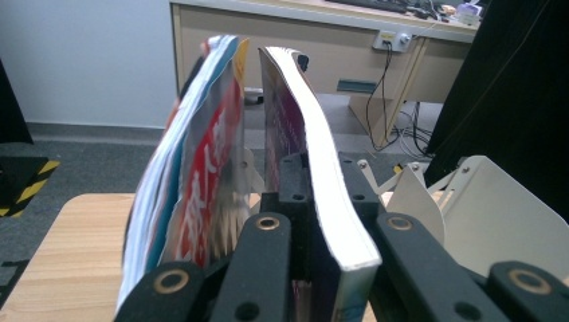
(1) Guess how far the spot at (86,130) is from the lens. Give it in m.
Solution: 1.48
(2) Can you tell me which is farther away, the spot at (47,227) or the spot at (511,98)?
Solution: spot at (511,98)
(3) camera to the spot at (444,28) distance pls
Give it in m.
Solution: 1.41
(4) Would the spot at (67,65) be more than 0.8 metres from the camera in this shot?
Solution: yes
